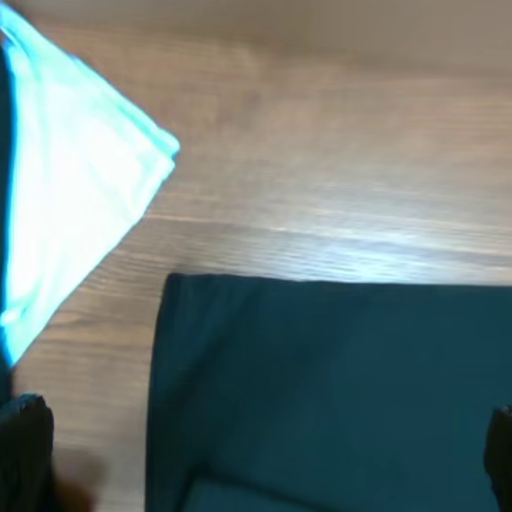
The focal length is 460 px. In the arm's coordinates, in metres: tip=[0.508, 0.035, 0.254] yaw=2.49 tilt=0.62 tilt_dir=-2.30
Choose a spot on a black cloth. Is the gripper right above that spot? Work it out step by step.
Black cloth: pixel (332, 384)
Spot straight below the gripper: (251, 357)
Offset right in the image ≈ 0.062 m
Offset up in the image ≈ -0.020 m
Image right, in the arm's axes = (cos(yaw), sin(yaw)) = (cos(2.49), sin(2.49)) = (-0.795, 0.606)
Image up, in the arm's axes = (-sin(yaw), cos(yaw)) = (-0.606, -0.795)
Move = offset right · image right + offset up · image up = 0.062 · (-0.795, 0.606) + (-0.020) · (-0.606, -0.795) = (-0.037, 0.053) m
Target = tip + move = (0.508, 0.035) + (-0.037, 0.053) = (0.471, 0.088) m
Distance to move = √((-0.037)² + 0.053²) = 0.065 m
Lined up (within 0.02 m)? 0.065 ≥ 0.02, so no
